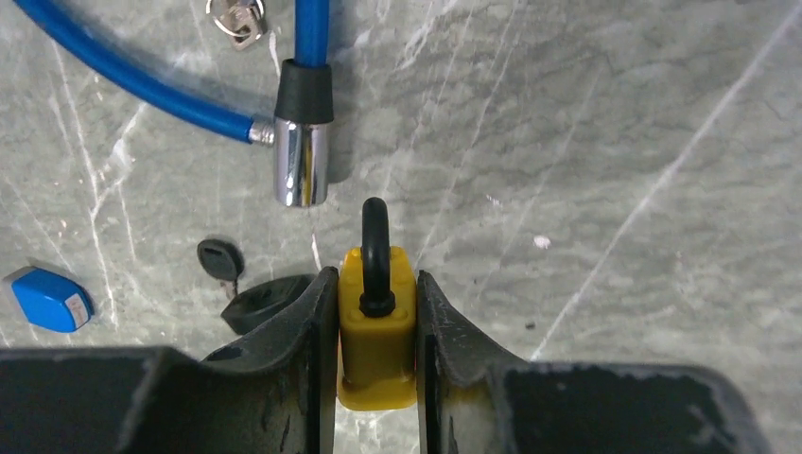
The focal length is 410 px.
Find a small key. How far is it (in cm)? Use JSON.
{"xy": [221, 260], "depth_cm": 24.4}
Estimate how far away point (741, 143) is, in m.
0.145
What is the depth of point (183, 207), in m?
0.238
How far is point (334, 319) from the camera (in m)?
0.099
